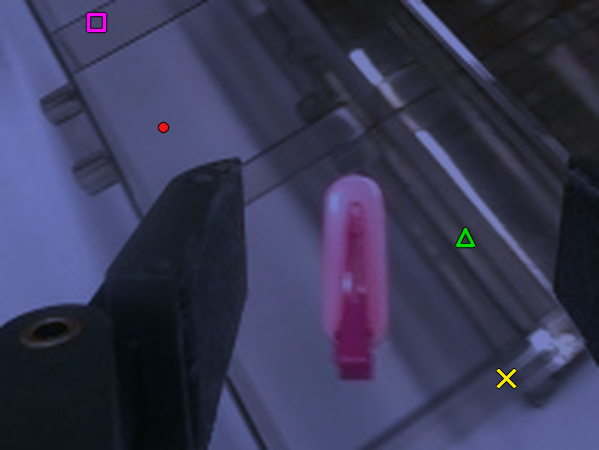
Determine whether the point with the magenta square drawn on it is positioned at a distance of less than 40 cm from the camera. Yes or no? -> yes
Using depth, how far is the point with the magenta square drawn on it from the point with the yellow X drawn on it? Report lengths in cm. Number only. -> 15.1
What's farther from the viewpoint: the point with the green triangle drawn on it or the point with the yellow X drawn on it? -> point with the green triangle drawn on it
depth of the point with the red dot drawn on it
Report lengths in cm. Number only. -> 28.1
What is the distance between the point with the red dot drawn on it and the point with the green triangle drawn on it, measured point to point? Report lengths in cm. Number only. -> 13.3
